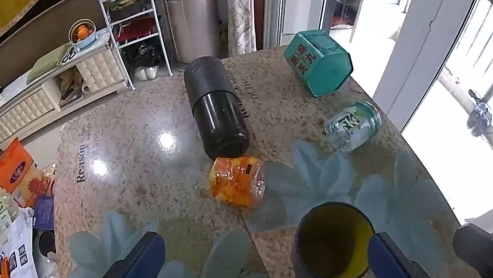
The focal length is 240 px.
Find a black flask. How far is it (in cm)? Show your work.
Location: (214, 102)
Endpoints: (193, 115), (239, 101)
Span in the image = sqrt((239 - 193)^2 + (115 - 101)^2) = 48 px
Physical span: about 7.2 cm
Distance from the camera = focal length * physical span / span in the image = 240 * 7.2 / 48 = 36.0 cm
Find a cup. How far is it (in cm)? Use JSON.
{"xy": [333, 234], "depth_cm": 27.1}
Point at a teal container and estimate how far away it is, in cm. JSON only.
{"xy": [322, 64], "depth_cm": 38.4}
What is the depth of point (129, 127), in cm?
39.7
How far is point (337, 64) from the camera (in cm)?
39.8
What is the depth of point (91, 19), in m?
1.159
